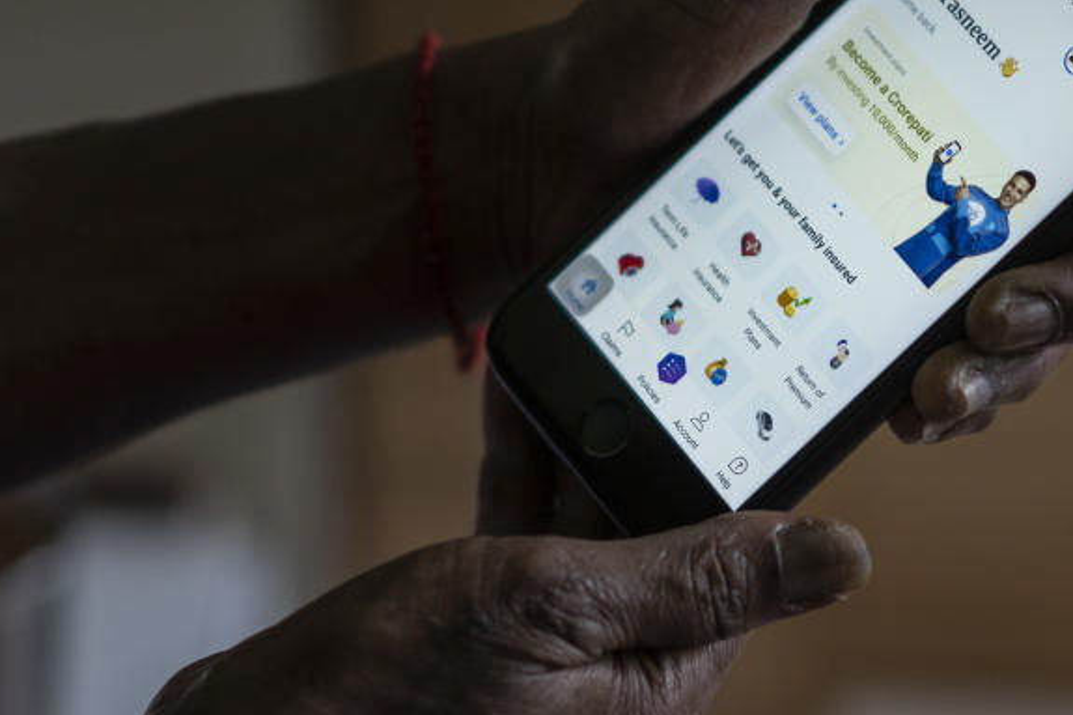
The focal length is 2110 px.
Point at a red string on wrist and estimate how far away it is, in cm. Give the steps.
Position in the image: (435, 208)
Endpoints: (420, 40), (461, 368)
Apparent size = √((461 − 420)² + (368 − 40)²) = 331 px
Physical size ≈ 6.3 cm
Distance from the camera = focal length × physical size / apparent size = 2110 × 6.3 / 331 = 40.2 cm
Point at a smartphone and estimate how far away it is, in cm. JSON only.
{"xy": [868, 189], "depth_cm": 35.6}
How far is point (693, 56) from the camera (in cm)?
37.7
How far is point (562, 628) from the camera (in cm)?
30.2
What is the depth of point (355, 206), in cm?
39.7
